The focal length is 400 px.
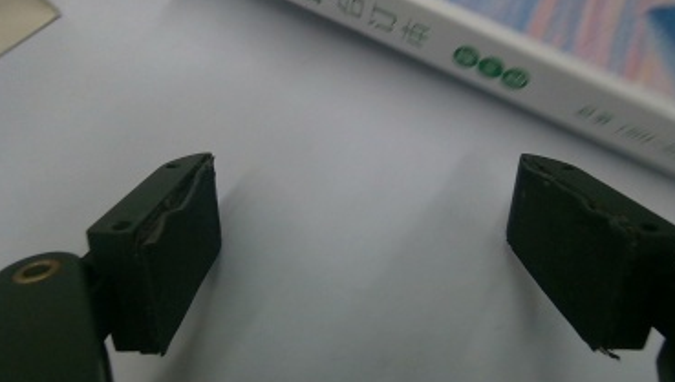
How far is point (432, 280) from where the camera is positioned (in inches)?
3.91

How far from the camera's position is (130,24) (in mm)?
129

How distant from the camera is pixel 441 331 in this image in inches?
3.74

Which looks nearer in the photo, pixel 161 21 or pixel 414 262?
pixel 414 262

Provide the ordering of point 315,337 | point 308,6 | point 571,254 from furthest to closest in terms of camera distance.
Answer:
point 308,6, point 315,337, point 571,254

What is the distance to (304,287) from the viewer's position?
98mm

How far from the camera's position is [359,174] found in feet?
0.360

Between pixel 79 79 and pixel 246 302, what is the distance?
87mm

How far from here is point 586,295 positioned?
0.068m

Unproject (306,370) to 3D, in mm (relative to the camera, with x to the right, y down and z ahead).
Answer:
(-7, 41, 92)

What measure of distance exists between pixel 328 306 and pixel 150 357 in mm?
43

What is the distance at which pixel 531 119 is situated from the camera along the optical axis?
4.60 inches

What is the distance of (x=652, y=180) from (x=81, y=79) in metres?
0.165

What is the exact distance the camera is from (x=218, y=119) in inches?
4.56

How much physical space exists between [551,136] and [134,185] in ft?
0.389

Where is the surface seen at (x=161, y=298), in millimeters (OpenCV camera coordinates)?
(-29, 18, 65)

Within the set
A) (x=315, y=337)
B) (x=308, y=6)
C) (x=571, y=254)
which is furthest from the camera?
(x=308, y=6)

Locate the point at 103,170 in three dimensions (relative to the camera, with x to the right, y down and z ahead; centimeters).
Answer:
(-6.5, -0.6, 10.9)

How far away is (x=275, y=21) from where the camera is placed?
13.0 centimetres

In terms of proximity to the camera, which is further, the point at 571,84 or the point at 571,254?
the point at 571,84

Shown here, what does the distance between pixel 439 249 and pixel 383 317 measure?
0.074 feet

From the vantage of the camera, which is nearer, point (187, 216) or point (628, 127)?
point (187, 216)
